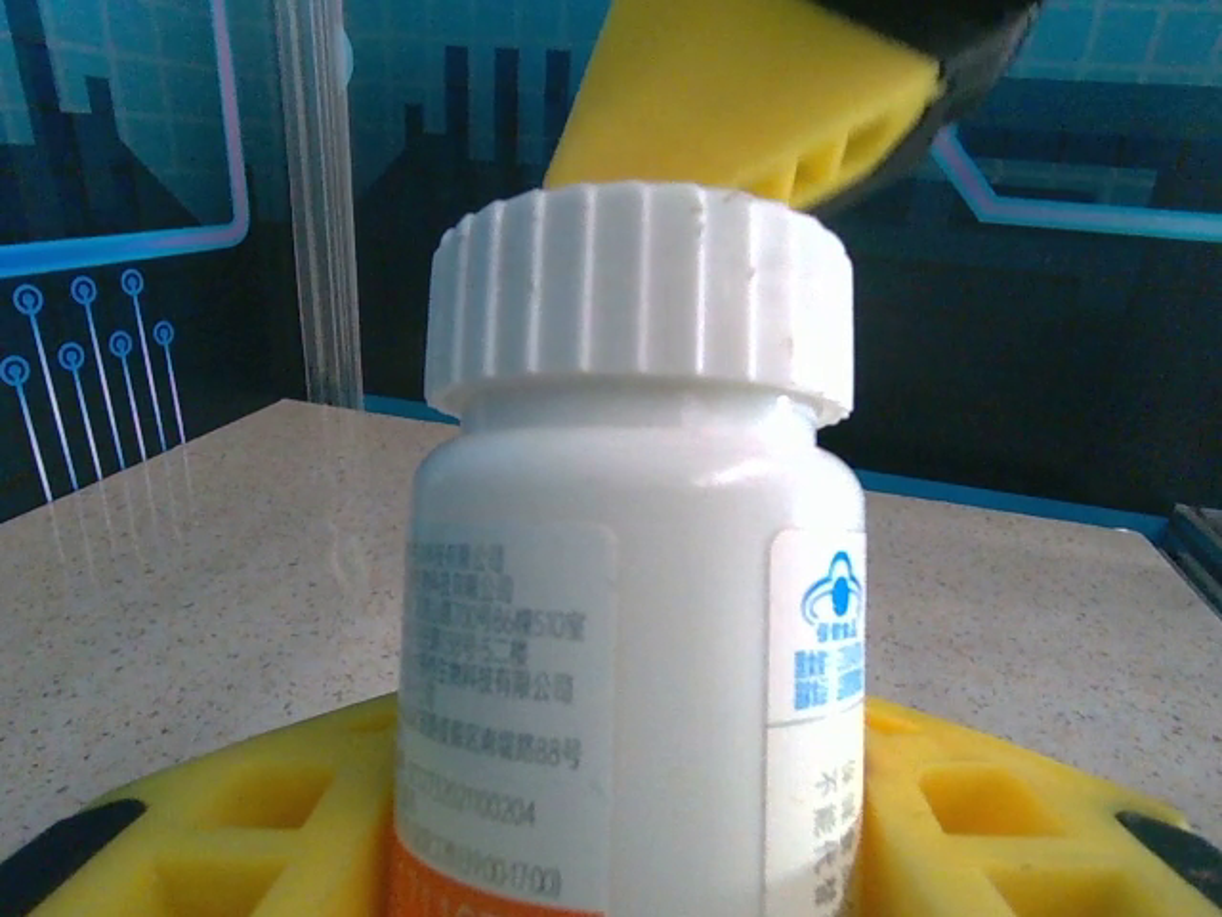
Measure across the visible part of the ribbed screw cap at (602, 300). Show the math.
Actual span ≈ 3.8 cm
Edge pixels: (431, 295), (853, 308)
Span in pixels = √((853 − 431)² + (308 − 295)²) = 422 px
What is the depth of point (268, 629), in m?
0.363
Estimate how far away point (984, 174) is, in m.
0.531
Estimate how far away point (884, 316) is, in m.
0.581
